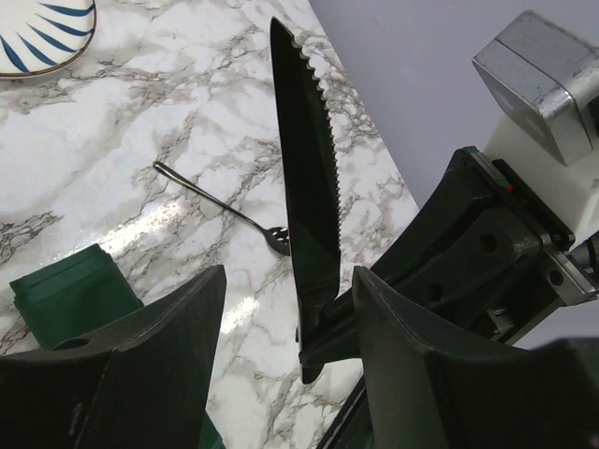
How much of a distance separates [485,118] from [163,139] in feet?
1.719

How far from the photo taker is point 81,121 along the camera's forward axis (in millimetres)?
361

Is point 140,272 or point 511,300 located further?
point 140,272

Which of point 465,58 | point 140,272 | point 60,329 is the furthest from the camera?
point 465,58

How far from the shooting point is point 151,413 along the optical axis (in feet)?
0.254

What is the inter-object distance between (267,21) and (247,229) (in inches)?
13.93

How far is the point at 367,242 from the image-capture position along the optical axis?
60.7cm

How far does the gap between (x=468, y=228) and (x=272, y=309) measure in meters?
0.329

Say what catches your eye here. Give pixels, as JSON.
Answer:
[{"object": "black knife", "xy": [309, 187]}]

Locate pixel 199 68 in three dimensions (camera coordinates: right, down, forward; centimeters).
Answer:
(-13.2, -20.7, 47.1)

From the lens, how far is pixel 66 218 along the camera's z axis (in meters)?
0.332

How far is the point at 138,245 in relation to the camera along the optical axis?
0.367 m

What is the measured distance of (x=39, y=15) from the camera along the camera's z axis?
0.351m

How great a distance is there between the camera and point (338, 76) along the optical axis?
671 millimetres

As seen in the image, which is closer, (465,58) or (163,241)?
(163,241)

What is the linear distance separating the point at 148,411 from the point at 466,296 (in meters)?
0.139

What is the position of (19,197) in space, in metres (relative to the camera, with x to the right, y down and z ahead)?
(-0.244, -0.027, 0.312)

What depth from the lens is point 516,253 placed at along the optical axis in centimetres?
13.5
